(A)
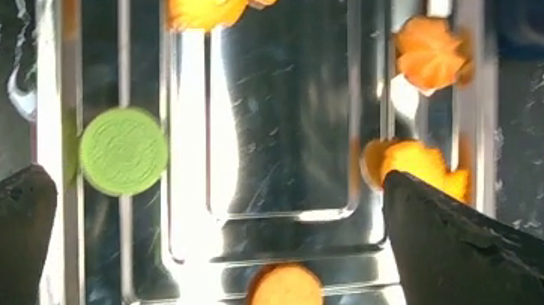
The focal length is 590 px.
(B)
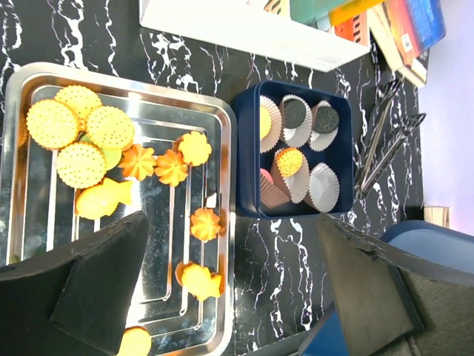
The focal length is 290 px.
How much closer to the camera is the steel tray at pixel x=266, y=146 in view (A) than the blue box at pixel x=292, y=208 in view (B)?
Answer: 12.6 cm
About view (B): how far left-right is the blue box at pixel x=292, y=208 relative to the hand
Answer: right 8.6 cm
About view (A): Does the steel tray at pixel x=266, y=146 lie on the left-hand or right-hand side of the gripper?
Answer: right
